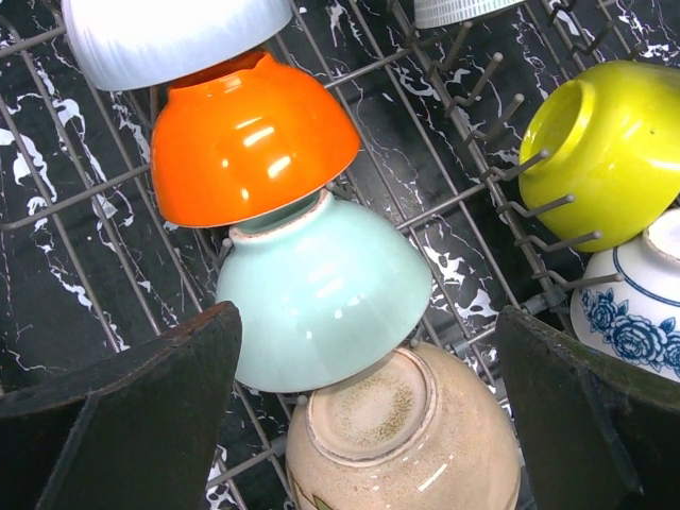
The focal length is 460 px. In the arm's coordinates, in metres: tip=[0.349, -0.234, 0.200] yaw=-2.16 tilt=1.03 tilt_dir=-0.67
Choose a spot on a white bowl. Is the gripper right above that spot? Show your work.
White bowl: pixel (142, 43)
Spot straight below the gripper: (352, 318)
Error right in the image ≈ -0.096 m
Error up in the image ≈ 0.122 m
Image right, in the arm's axes = (cos(yaw), sin(yaw)) = (cos(-2.16), sin(-2.16)) = (-0.556, -0.831)
Image up, in the arm's axes = (-sin(yaw), cos(yaw)) = (0.831, -0.556)
Move = error right × image right + error up × image up = -0.096 × (-0.556, -0.831) + 0.122 × (0.831, -0.556) = (0.155, 0.012) m
New position = tip + move = (0.349, -0.234) + (0.155, 0.012) = (0.504, -0.222) m
Length of the move = √(0.155² + 0.012²) = 0.155 m
Lined up (within 0.02 m)? 0.155 ≥ 0.02, so no
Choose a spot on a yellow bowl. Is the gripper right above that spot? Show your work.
Yellow bowl: pixel (622, 122)
Spot straight below the gripper: (352, 318)
Error right in the image ≈ 0.127 m
Error up in the image ≈ 0.092 m
Image right, in the arm's axes = (cos(yaw), sin(yaw)) = (cos(-2.16), sin(-2.16)) = (-0.556, -0.831)
Image up, in the arm's axes = (-sin(yaw), cos(yaw)) = (0.831, -0.556)
Move = error right × image right + error up × image up = 0.127 × (-0.556, -0.831) + 0.092 × (0.831, -0.556) = (0.006, -0.157) m
New position = tip + move = (0.349, -0.234) + (0.006, -0.157) = (0.355, -0.391) m
Length of the move = √(0.006² + (-0.157)²) = 0.157 m
Lined up (within 0.02 m)? 0.157 ≥ 0.02, so no
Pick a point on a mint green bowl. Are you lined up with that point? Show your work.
Mint green bowl: pixel (324, 282)
Spot straight below the gripper: (352, 318)
Error right in the image ≈ -0.013 m
Error up in the image ≈ 0.016 m
Image right, in the arm's axes = (cos(yaw), sin(yaw)) = (cos(-2.16), sin(-2.16)) = (-0.556, -0.831)
Image up, in the arm's axes = (-sin(yaw), cos(yaw)) = (0.831, -0.556)
Move = error right × image right + error up × image up = -0.013 × (-0.556, -0.831) + 0.016 × (0.831, -0.556) = (0.021, 0.002) m
New position = tip + move = (0.349, -0.234) + (0.021, 0.002) = (0.370, -0.232) m
Length of the move = √(0.021² + 0.002²) = 0.021 m
Lined up (within 0.02 m)? 0.021 ≥ 0.02, so no
